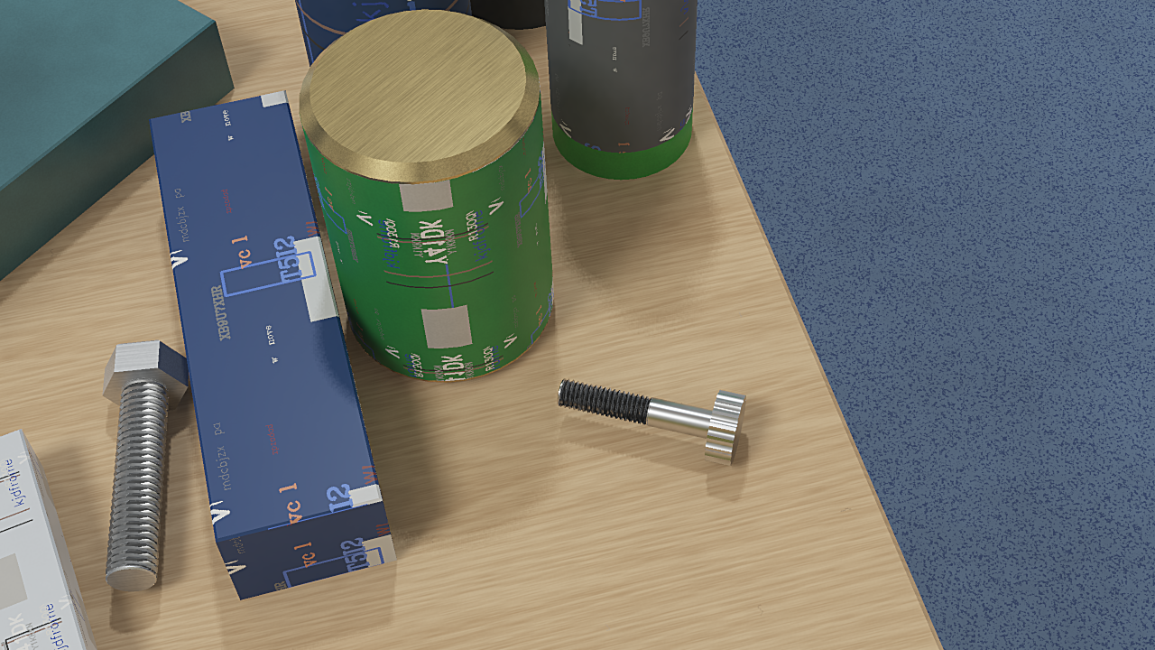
- How much distance separates the camera from the box at [266, 351]? (Unit: meters) No need to be exact. Use a full sentence.
- The camera is separated from the box at [266, 351] by 0.51 m.
- Who's closer to the camera, point [231, 71] or point [906, 575]? Use a full sentence.
- Between point [231, 71] and point [906, 575], the one that comes first in depth is point [906, 575].
- Please determine how far apart the can at [433, 190] and the box at [266, 351] are. (Unit: meters) No need to be exact. Use a full sentence.
- Measured point to point, the can at [433, 190] and the box at [266, 351] are 0.09 m apart.
- Say which is more distant from the camera: point [1096, 184] or the can at [433, 190]. Use a full sentence.
- Of point [1096, 184] and the can at [433, 190], the one farther from the camera is point [1096, 184].
